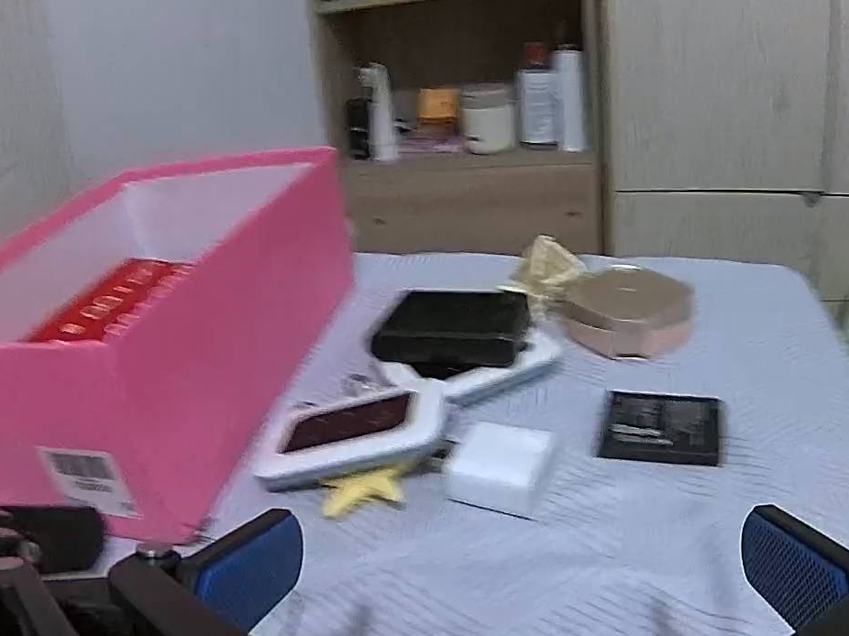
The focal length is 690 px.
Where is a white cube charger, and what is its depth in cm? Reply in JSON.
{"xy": [501, 466], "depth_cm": 30.7}
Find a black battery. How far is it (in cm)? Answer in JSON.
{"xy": [660, 427], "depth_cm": 35.4}
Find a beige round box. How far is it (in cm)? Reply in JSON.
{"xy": [630, 305], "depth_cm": 42.8}
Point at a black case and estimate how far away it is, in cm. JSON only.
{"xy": [449, 330], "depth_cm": 39.7}
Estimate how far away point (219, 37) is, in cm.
142.2
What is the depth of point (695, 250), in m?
1.207
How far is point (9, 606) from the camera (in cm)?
6.9
